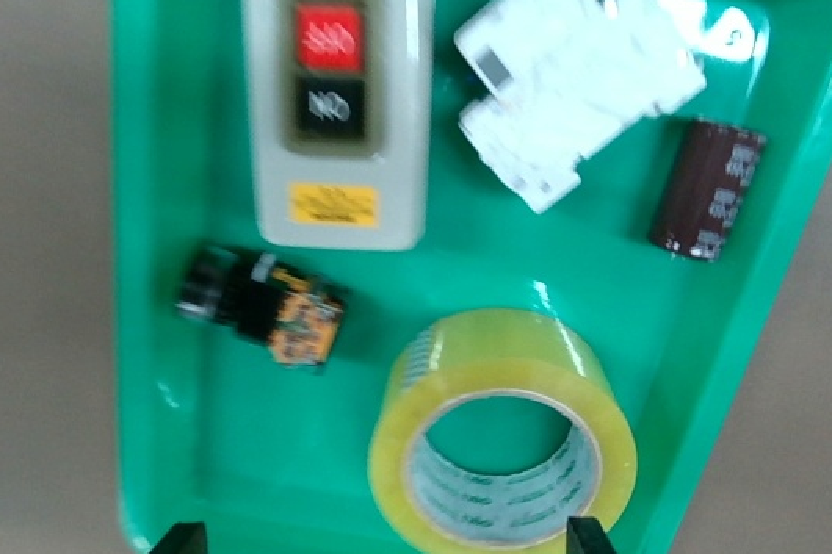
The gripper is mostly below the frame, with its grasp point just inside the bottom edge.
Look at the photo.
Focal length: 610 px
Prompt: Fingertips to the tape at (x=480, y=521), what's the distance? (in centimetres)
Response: Measured from the fingertips, the tape at (x=480, y=521) is 12.9 centimetres away.

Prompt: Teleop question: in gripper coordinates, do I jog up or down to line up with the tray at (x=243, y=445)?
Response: To aim directly at the tray at (x=243, y=445), the end effector must shift, in its own frame, down.

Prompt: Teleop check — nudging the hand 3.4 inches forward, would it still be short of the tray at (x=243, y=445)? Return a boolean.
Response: True

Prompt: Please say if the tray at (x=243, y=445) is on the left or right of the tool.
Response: For alignment with the tray at (x=243, y=445), the direction of travel is left.

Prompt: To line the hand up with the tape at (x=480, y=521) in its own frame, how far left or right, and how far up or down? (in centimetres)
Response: Aligning the claw with the tape at (x=480, y=521) in gripper coordinates takes 3.4 centimetres to the right and 5.0 centimetres down.

